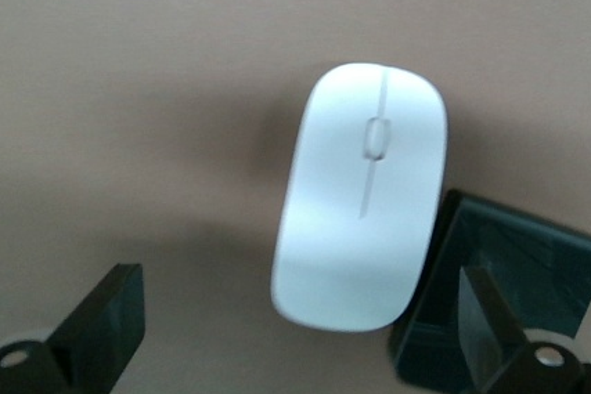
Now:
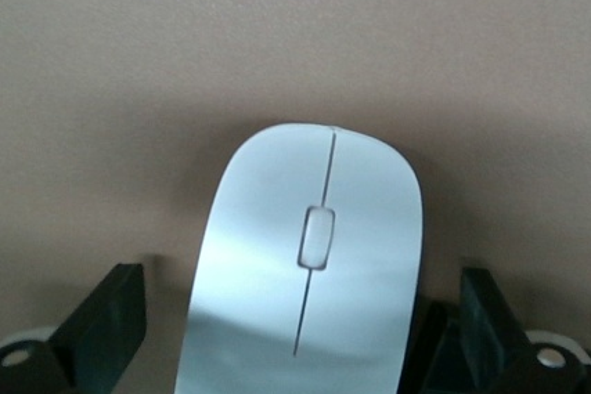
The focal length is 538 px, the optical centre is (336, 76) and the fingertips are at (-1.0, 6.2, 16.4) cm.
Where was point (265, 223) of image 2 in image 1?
[340, 131]
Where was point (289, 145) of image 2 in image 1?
[354, 76]
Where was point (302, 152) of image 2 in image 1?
[364, 80]
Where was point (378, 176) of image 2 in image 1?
[418, 100]
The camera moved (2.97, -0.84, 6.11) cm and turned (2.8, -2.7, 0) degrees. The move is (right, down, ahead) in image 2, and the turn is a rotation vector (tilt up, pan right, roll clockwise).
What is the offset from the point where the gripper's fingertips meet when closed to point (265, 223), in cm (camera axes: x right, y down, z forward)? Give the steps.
Match in image 1: (340, 131)
Lens distortion: small
With the camera's turn undone = (340, 131) rotated by (-2.8, 2.7, 0) degrees = (365, 158)
Shift in x = 365 - 265 = 100 px
Pixels from centre = 365 - 336 = 29 px
Depth = (focal length * move right - pixels from centre * move ahead) / shift = (538 * 2.97 - 29 * 6.11) / 100 = (1597.86 - 177.19) / 100 = 1420.67 / 100 = 14.2 cm
Right of the camera = (x - centre x) * depth / focal length = (265 - 336) * 14.2 / 538 = -1.9 cm
Down from the camera = (y - centre y) * depth / focal length = (223 - 76) * 14.2 / 538 = 3.9 cm
From the fingertips = (right, down, depth) - fingertips = (-1.9, 3.9, 14.2) - (-1.0, 6.2, 16.4) = (-0.9, -2.3, -2.2) cm
Between the fingers? no
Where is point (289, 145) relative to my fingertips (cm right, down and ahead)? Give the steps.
Match in image 1: (354, 76)
Lens distortion: small
With the camera's turn undone = (354, 76) rotated by (-2.8, 2.7, 0) degrees = (379, 102)
Shift in x = 379 - 289 = 90 px
Pixels from centre = 379 - 336 = 43 px
Depth = (focal length * move right - pixels from centre * move ahead) / shift = (538 * 2.97 - 43 * 6.11) / 90 = (1597.86 - 262.73) / 90 = 1335.13 / 90 = 14.8 cm
Right of the camera = (x - centre x) * depth / focal length = (289 - 336) * 14.8 / 538 = -1.3 cm
Down from the camera = (y - centre y) * depth / focal length = (145 - 76) * 14.8 / 538 = 1.9 cm
From the fingertips = (right, down, depth) - fingertips = (-1.3, 1.9, 14.8) - (-1.0, 6.2, 16.4) = (-0.3, -4.3, -1.6) cm
Between the fingers? no
